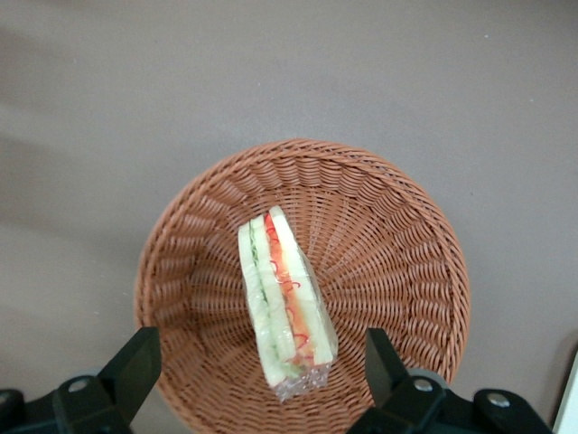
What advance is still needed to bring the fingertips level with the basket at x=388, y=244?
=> 182 millimeters
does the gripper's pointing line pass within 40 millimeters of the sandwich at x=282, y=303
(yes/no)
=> Yes
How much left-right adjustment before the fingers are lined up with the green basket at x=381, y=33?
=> This image doesn't seem to have a green basket in it.
